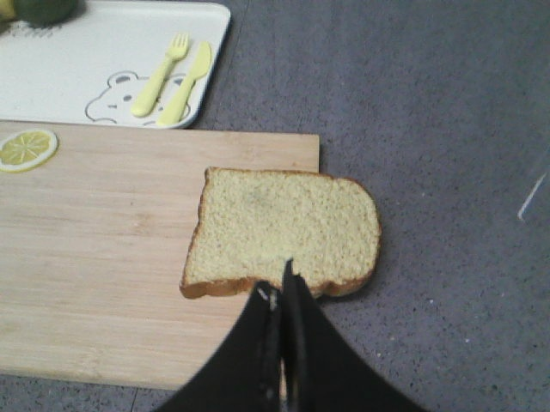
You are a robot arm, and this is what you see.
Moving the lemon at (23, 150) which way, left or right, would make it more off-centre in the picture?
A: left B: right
A
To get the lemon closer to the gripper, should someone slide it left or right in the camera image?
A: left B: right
B
